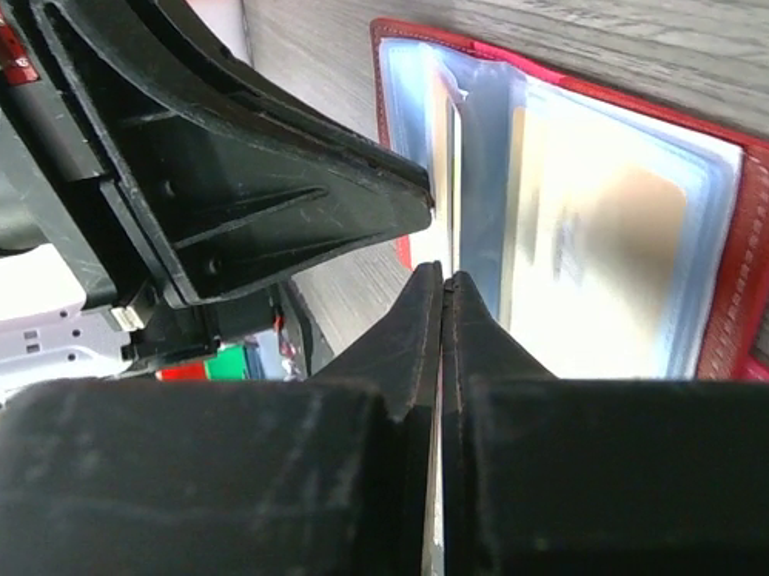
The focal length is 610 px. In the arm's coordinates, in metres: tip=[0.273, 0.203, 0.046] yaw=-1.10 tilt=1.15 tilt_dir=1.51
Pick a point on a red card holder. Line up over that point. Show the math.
Red card holder: at (762, 225)
Going straight down, the gripper lands at: (553, 251)
Error right in the image ≈ 0.057 m
Error up in the image ≈ 0.031 m
Image right, in the arm's axes = (cos(yaw), sin(yaw)) = (cos(-1.10), sin(-1.10)) = (0.454, -0.891)
Image up, in the arm's axes = (-sin(yaw), cos(yaw)) = (0.891, 0.454)
Move = error right × image right + error up × image up = 0.057 × (0.454, -0.891) + 0.031 × (0.891, 0.454) = (0.053, -0.037) m
Target = tip + move = (0.273, 0.203) + (0.053, -0.037) = (0.326, 0.166) m
Length of the move = √(0.053² + (-0.037)²) = 0.065 m
Lined up before moving (within 0.02 m)? 0.065 ≥ 0.02, so no
